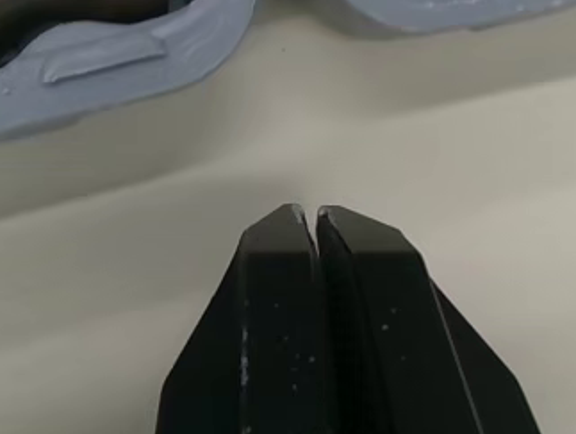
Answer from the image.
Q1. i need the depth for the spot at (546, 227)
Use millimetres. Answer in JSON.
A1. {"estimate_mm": 124}

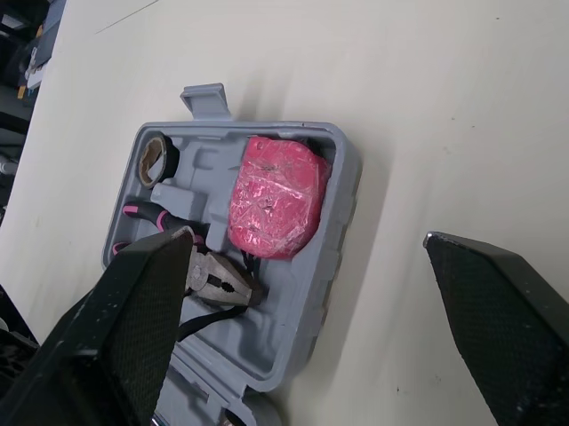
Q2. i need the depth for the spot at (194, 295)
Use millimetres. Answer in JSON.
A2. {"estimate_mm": 199}

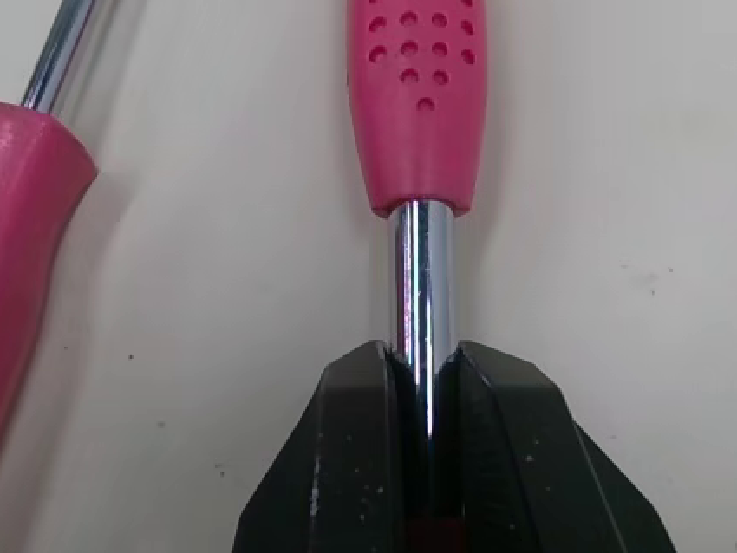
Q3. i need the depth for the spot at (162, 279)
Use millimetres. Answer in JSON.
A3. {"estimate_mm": 104}

